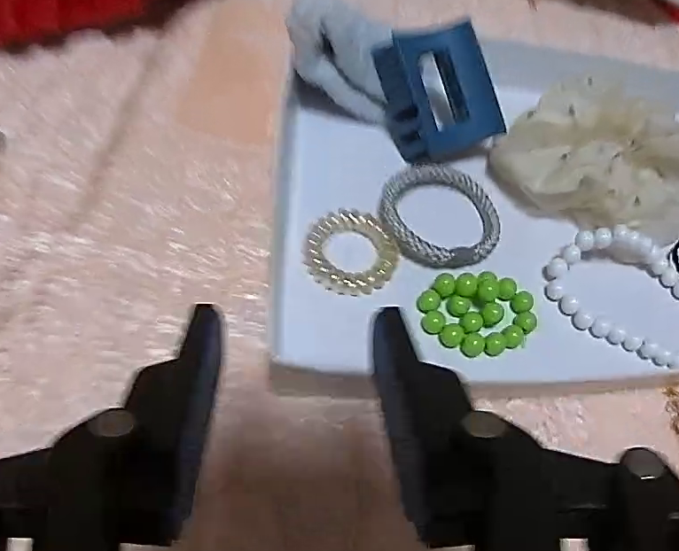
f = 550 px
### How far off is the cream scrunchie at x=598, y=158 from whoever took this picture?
roughly 247 mm

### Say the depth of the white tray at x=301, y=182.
roughly 260 mm

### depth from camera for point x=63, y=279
roughly 218 mm

